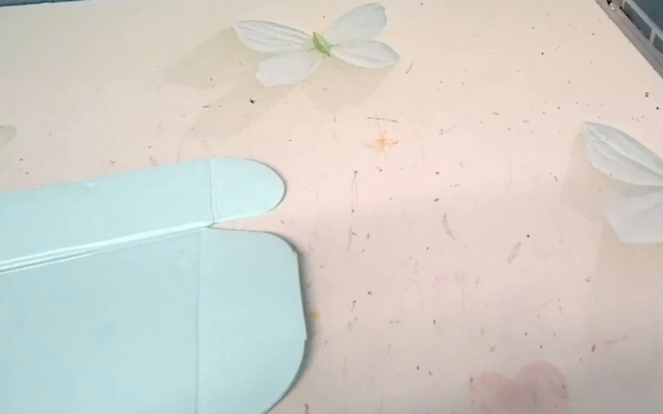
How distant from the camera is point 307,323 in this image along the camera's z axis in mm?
238

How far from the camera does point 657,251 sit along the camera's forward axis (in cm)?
23.4

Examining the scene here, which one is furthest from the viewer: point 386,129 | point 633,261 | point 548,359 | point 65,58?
point 65,58

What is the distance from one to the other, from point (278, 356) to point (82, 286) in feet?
0.302

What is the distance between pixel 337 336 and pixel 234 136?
0.133 meters

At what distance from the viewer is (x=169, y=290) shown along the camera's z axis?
10.21 inches

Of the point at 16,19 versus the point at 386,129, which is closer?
the point at 386,129

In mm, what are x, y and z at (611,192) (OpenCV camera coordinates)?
(142, -6, 261)

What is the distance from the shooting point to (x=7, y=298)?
0.881 ft

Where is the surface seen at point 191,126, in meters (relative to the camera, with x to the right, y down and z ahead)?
(-0.072, -0.043, 0.331)

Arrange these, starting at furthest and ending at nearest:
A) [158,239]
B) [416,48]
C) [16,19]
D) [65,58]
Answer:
[16,19]
[65,58]
[416,48]
[158,239]

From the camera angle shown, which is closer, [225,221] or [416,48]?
[225,221]

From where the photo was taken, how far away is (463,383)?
8.33 inches

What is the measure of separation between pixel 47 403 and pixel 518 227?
0.192 metres

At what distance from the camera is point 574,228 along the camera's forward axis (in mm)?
250

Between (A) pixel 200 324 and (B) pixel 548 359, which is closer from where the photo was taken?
(B) pixel 548 359

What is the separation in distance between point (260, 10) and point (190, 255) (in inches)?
8.30

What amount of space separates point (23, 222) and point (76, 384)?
0.094 meters

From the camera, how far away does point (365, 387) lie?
21.7cm

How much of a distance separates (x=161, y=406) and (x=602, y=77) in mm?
285

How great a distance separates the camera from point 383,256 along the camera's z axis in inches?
10.01

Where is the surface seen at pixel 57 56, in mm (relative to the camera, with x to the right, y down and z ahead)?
(-167, -92, 394)

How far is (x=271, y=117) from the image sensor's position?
33.0 centimetres
